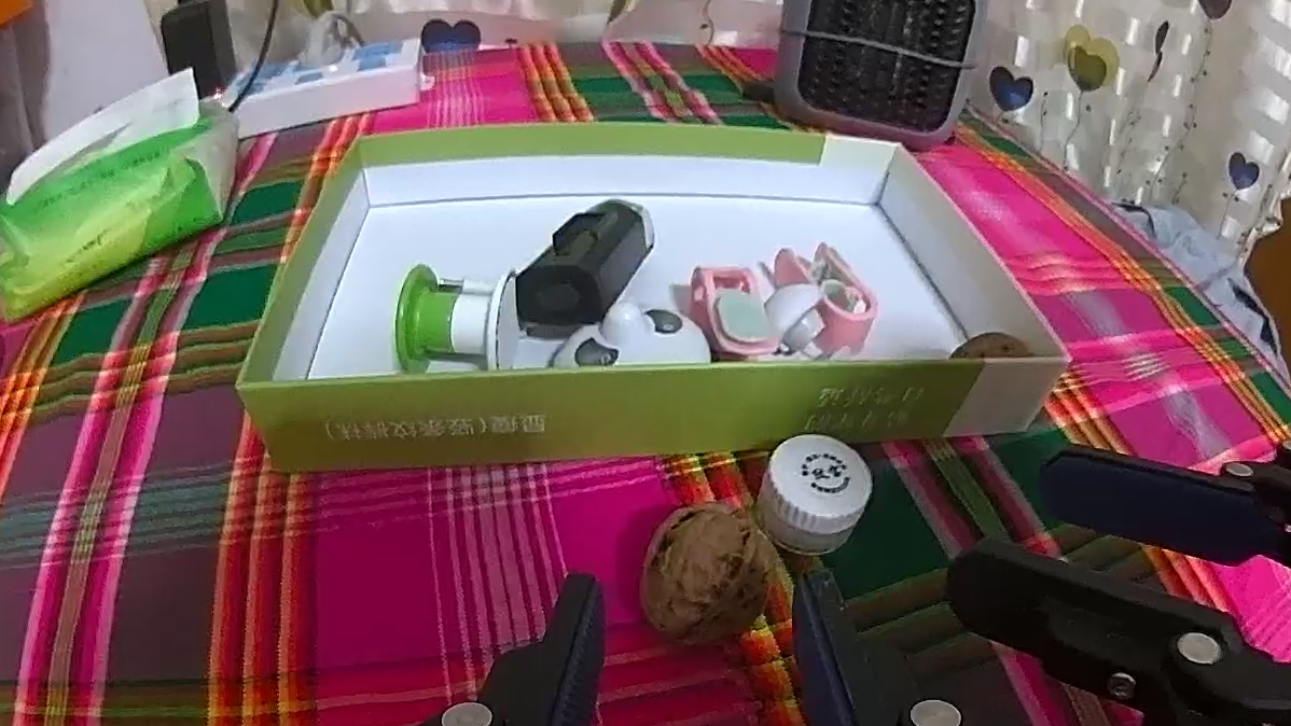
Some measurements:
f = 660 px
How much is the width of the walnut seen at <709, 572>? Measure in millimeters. The real width of the walnut seen at <709, 572> is roughly 32 mm.
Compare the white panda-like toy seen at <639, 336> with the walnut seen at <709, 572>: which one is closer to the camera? Weighing the white panda-like toy seen at <639, 336> against the walnut seen at <709, 572> for camera distance, the nearer is the walnut.
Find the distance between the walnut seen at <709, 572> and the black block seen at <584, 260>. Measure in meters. From the walnut seen at <709, 572> to the black block seen at <584, 260> it is 0.102 m.
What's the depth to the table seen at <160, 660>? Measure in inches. The table seen at <160, 660> is at a depth of 4.6 in.
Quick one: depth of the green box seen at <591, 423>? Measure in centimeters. The green box seen at <591, 423> lies at roughly 16.8 cm from the camera.
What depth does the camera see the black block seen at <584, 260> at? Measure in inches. Along the camera's viewing axis, the black block seen at <584, 260> is 7.5 in out.
